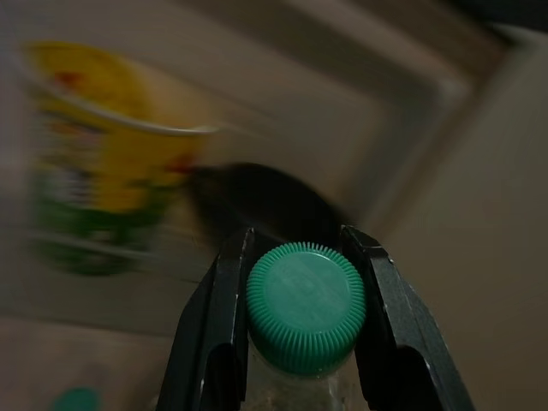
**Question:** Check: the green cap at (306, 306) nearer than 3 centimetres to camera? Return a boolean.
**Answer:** false

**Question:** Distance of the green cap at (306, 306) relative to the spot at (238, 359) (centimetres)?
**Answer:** about 1.8 centimetres

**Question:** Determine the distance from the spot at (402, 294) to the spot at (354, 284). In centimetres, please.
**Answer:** about 1.1 centimetres

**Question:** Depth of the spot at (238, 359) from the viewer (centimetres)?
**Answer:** about 6.8 centimetres

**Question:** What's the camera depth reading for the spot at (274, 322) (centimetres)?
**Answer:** about 7.3 centimetres

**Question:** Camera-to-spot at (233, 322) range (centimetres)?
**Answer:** about 7.1 centimetres

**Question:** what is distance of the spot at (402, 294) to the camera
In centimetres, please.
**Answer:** about 7.7 centimetres

